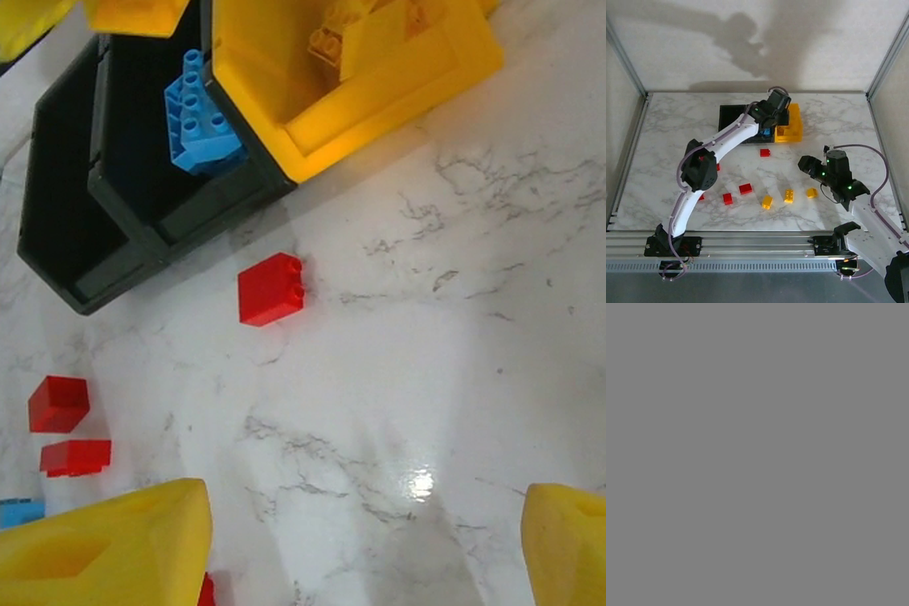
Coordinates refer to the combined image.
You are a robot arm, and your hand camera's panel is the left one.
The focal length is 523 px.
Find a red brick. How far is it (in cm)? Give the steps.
Location: (269, 287)
Edges: (270, 257), (272, 322)
Size in pixels = sqrt((272 - 270)**2 + (322 - 257)**2) = 65 px
Actual size ~ 3.7 cm
Depth = focal length * actual size / size in pixels = 523 * 3.7 / 65 = 29.8 cm
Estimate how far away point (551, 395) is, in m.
0.199
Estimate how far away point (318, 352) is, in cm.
28.0
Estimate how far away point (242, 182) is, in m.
0.290
